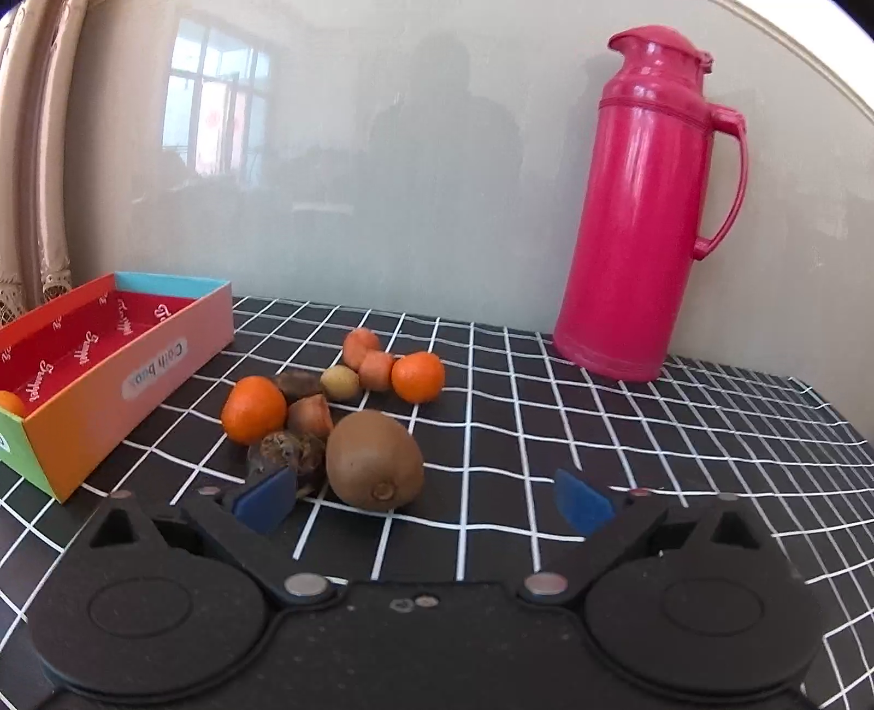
### How much is the width of the orange fruit at (417,376), in m?
About 0.039 m across.

